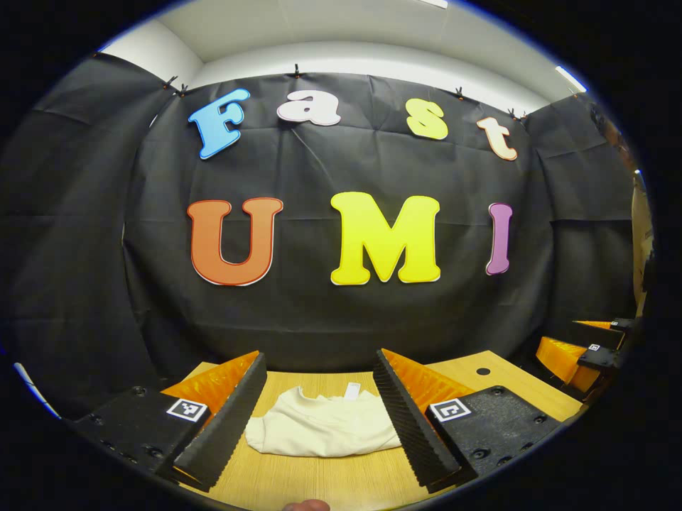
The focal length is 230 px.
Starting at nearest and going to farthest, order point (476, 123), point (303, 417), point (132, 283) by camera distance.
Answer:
point (303, 417), point (132, 283), point (476, 123)

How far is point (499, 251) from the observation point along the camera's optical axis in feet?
2.194

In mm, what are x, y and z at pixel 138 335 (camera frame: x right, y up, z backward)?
(-716, -324, -520)

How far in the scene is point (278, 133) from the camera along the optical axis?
572 millimetres

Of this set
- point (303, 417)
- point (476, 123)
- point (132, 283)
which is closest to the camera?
point (303, 417)

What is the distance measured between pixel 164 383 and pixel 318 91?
1.369 m

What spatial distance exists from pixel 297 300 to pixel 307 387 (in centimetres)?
31.0

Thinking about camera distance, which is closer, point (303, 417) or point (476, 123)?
point (303, 417)

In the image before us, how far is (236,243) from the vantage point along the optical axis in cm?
59.6

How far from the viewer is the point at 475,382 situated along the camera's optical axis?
1.752 feet

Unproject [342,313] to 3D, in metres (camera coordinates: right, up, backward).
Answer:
(0.007, -0.191, -0.642)

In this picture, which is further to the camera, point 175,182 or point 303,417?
point 175,182

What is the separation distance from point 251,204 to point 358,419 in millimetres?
720

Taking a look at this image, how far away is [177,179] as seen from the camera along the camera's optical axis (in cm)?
55.0

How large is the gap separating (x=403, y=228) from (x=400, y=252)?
0.253 ft

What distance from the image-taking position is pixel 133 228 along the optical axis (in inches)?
20.78

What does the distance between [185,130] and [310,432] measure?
1.078 m

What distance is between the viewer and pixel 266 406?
44.4 cm

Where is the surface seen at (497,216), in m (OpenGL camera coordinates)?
(0.556, 0.160, -0.656)

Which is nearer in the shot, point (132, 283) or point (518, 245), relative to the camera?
point (132, 283)

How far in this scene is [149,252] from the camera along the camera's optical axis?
54.8 centimetres

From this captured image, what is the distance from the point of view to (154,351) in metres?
0.560

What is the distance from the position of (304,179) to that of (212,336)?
623 millimetres
